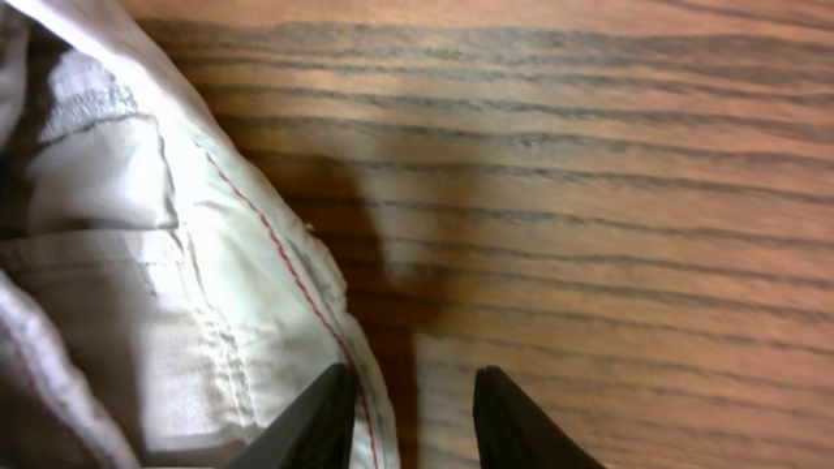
how far should the hand go to the side and up or down to be in front of the cloth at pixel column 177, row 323
[A] right: 2.4 inches, then up: 0.1 inches
[B] left: 2.4 inches, then up: 0.1 inches
=> [B]
How far does the cloth lie from the point of view of this shot?
[A] 8.6 inches
[B] 4.3 inches
=> [B]
